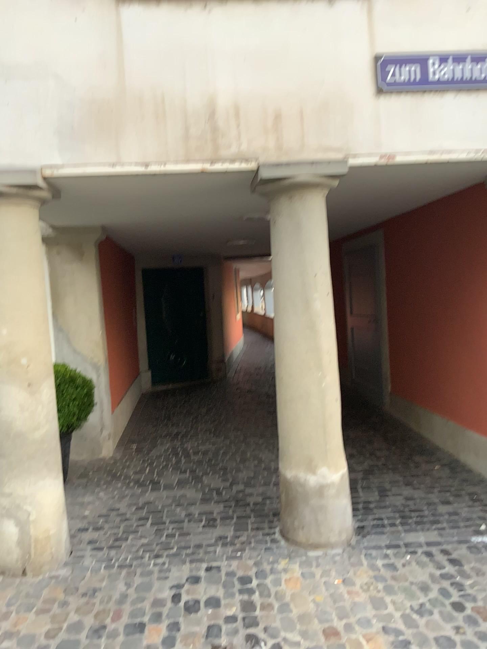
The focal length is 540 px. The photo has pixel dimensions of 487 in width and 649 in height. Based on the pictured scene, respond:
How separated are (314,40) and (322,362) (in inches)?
72.3

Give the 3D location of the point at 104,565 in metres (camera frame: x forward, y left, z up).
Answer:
(3.06, 0.80, -1.37)

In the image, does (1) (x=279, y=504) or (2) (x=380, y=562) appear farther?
(1) (x=279, y=504)

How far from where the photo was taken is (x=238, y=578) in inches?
113

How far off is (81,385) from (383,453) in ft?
8.68

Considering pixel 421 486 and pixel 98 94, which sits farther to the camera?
pixel 421 486

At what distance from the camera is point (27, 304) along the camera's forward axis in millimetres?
3035

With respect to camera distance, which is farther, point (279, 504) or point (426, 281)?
point (426, 281)

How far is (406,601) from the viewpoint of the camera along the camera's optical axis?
8.52ft

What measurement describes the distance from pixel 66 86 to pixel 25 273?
1048 millimetres

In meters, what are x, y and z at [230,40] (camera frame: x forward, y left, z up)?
(3.02, 0.08, 1.57)

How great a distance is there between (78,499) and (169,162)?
100 inches

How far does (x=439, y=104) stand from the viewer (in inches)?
123

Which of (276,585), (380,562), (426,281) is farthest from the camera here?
(426,281)

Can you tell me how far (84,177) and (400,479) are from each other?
309 centimetres

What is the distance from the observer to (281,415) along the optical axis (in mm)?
3238

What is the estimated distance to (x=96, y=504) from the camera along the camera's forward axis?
390 cm

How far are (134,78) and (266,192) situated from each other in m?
0.96

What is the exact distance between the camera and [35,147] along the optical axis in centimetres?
294

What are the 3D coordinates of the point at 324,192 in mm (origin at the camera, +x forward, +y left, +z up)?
(3238, -479, 777)

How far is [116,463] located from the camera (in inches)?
187

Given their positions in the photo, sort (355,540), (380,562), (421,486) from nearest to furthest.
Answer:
(380,562), (355,540), (421,486)

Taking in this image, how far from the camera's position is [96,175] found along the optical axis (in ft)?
9.74
